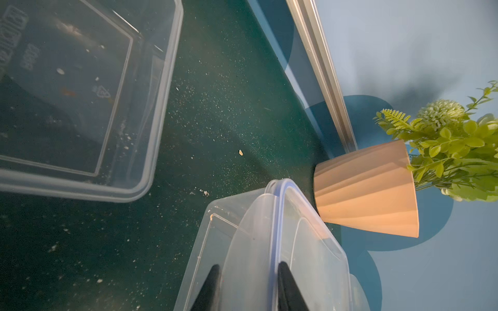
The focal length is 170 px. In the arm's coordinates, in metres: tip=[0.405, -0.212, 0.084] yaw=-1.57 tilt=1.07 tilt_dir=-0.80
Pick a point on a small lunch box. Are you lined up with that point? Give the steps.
Small lunch box: at (80, 94)
Spot straight below the gripper: (172, 248)
Gap right in the image ~ -0.067 m
Gap up in the image ~ 0.092 m
Image right, in the arm's axes = (cos(yaw), sin(yaw)) = (cos(-1.57), sin(-1.57)) = (0.001, -1.000)
Image up, in the arm's axes = (-sin(yaw), cos(yaw)) = (1.000, 0.001)
Move = gap right * image right + gap up * image up = -0.067 * (0.001, -1.000) + 0.092 * (1.000, 0.001) = (0.092, 0.067) m
Target = tip + move = (0.405, -0.212) + (0.092, 0.067) = (0.497, -0.145) m
Distance to move = sqrt(0.092**2 + 0.067**2) = 0.114 m
Lined up (within 0.02 m)? 0.114 >= 0.02, so no
